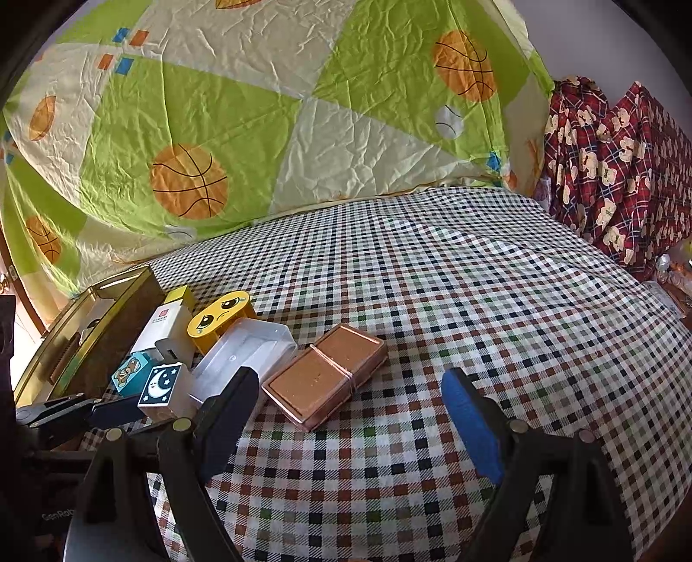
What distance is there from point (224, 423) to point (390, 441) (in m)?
0.087

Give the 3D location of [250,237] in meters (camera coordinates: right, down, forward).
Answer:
(-0.168, -0.103, 0.425)

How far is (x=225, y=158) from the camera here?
367mm

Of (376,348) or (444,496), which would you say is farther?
(376,348)

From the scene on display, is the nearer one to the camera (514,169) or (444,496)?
(444,496)

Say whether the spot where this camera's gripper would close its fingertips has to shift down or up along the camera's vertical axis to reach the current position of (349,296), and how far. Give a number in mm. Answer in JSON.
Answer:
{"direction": "up", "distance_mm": 38}

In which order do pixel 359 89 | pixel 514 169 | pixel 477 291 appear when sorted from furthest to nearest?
pixel 514 169, pixel 359 89, pixel 477 291

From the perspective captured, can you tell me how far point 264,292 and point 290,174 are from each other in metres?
0.244

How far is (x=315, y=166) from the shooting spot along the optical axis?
407 millimetres

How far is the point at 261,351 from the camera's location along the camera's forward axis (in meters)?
0.170

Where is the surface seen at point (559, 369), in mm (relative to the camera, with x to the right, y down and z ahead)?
(139, 47, 130)

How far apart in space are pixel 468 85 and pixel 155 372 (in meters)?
0.596

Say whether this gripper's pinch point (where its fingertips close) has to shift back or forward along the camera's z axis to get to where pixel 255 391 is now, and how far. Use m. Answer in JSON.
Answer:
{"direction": "back", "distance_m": 0.023}

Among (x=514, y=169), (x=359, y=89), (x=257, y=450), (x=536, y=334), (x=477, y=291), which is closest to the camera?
(x=257, y=450)

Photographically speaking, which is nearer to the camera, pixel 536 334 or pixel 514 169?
pixel 536 334

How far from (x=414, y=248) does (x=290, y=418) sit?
0.227 metres

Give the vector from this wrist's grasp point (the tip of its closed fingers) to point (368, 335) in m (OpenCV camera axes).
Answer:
(0.012, -0.012, 0.041)

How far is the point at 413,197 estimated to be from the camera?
1.418ft

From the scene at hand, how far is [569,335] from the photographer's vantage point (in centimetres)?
14.9

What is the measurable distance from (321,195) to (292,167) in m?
0.074

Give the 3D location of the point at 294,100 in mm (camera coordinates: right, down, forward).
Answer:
(-88, -317, 335)

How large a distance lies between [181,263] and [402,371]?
419mm

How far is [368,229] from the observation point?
35.7cm

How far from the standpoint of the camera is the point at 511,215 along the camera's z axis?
33.5cm

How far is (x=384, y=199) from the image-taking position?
0.440 metres

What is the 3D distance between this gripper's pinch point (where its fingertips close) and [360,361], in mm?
25

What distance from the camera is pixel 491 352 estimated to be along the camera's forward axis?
15.7cm
